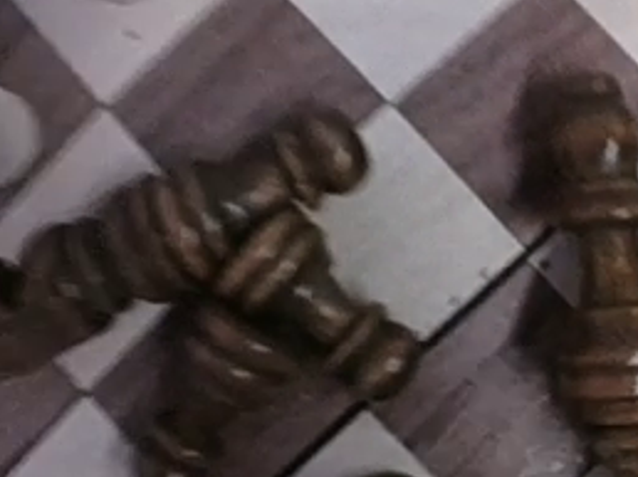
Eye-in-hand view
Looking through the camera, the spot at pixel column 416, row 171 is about 4.8 in away.
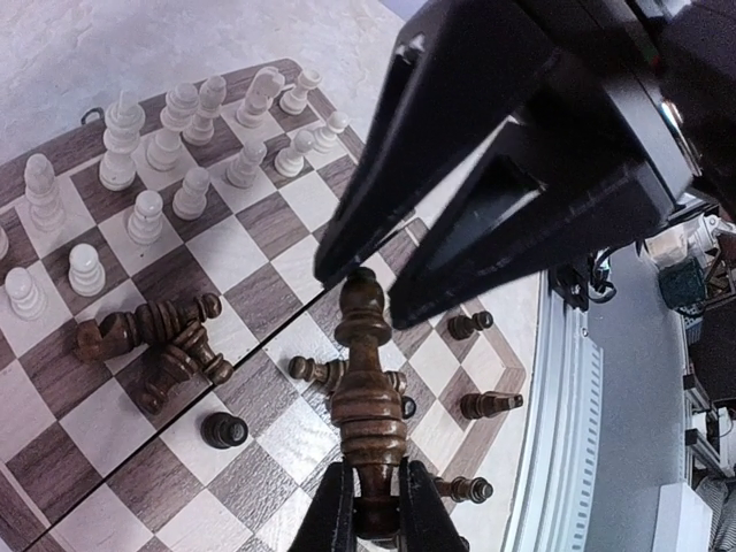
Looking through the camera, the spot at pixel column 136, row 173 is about 6.7 in away.
